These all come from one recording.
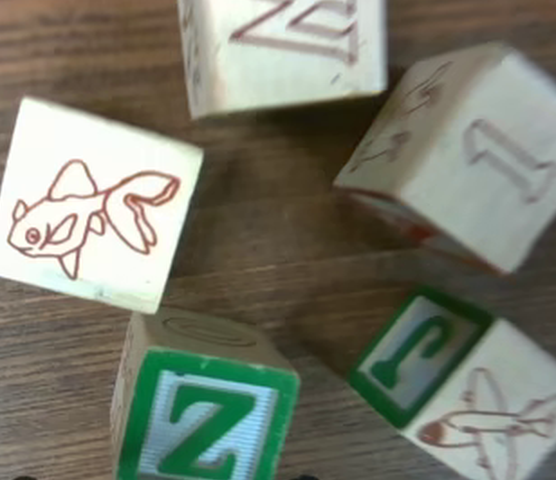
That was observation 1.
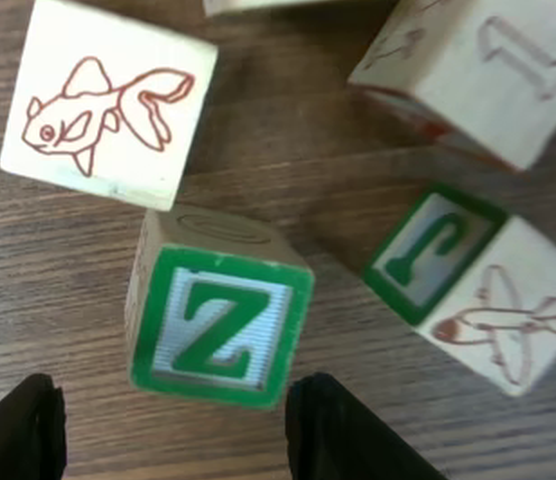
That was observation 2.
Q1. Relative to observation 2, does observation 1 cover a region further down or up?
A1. up

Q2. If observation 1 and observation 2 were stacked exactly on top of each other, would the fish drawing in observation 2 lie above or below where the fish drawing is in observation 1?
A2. above

